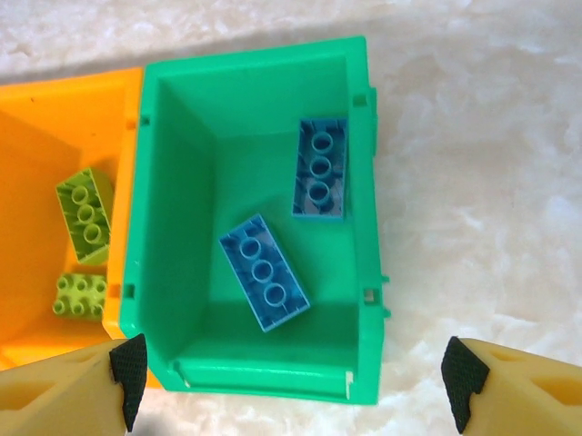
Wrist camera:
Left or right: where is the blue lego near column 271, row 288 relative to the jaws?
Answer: Looks like left.
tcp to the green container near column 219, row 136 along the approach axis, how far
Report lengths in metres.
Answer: Something like 0.194 m.
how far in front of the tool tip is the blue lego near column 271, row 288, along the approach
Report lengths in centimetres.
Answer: It's 10.6 cm.
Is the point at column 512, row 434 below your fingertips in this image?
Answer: Yes.
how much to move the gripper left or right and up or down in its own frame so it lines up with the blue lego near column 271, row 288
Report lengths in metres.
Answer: You'd move 0.012 m left and 0.056 m down.
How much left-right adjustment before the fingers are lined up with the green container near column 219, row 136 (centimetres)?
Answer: 5.2 cm left or so.
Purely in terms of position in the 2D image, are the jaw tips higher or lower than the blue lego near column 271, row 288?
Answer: The jaw tips are lower in the 2D image.
